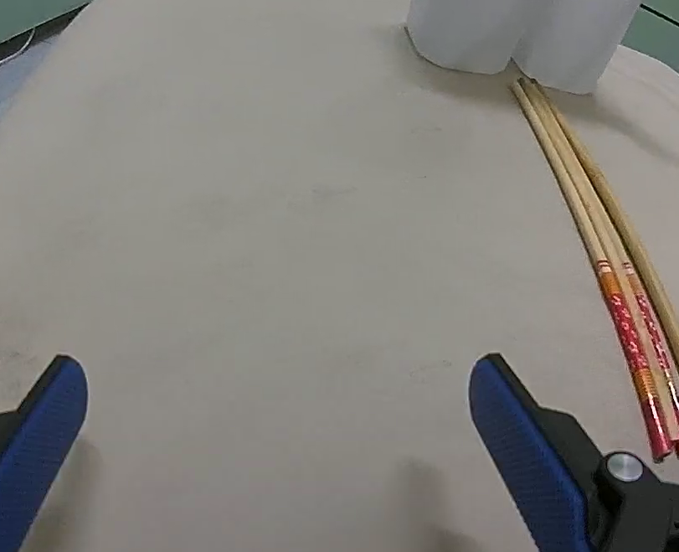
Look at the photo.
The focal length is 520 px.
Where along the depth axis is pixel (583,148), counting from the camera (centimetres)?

26.1

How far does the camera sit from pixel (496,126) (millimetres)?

264

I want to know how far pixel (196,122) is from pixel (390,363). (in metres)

0.142

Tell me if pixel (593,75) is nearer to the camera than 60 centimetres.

yes

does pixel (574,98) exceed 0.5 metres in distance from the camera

no

